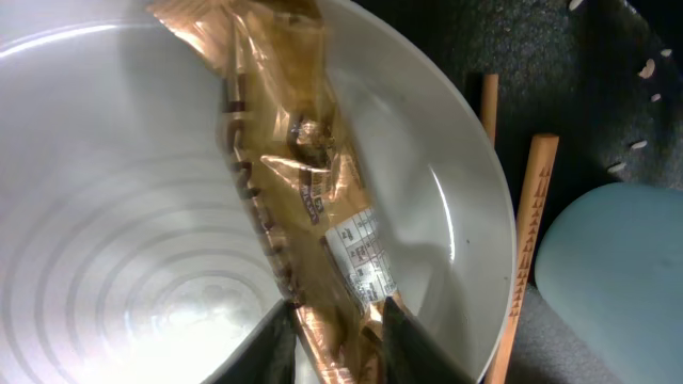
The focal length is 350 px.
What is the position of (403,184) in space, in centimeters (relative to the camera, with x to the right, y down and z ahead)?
(1.9, -0.3, 10.9)

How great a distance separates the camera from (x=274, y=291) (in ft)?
0.36

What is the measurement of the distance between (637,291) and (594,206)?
0.03 metres

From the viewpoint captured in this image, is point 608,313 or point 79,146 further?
point 608,313

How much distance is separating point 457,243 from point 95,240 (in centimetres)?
11.1

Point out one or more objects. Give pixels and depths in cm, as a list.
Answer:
- small white label (360, 254): 9.1 cm
- brown-gold wrapper (311, 203): 8.2 cm
- plate (129, 214): 9.0 cm

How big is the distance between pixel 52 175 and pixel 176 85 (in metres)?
0.04

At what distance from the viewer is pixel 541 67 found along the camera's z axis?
10.9cm

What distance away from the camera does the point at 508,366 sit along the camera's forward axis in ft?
0.52

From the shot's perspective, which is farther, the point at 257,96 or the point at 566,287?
the point at 566,287

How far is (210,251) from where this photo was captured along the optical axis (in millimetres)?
101

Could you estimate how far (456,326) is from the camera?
136 millimetres

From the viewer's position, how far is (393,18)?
92 millimetres

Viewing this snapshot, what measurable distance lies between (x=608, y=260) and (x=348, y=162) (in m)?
0.09

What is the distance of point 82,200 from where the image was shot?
8.5 cm

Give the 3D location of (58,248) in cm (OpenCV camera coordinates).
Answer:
(-7.3, 1.4, 8.8)

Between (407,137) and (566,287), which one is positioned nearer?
(407,137)

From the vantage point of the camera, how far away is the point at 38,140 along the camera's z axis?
0.08m
